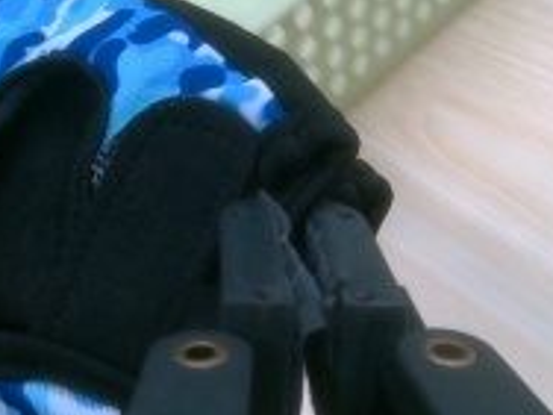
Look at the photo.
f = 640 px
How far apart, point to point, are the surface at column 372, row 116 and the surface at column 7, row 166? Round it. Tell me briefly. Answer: 22cm or so.
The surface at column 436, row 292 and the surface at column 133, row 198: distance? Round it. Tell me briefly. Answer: Just about 17cm.
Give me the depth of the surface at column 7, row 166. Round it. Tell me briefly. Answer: About 10cm from the camera.
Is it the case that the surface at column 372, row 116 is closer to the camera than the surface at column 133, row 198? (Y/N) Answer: N
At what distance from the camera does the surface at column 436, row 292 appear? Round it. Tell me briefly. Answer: The camera is 24cm from the surface at column 436, row 292.
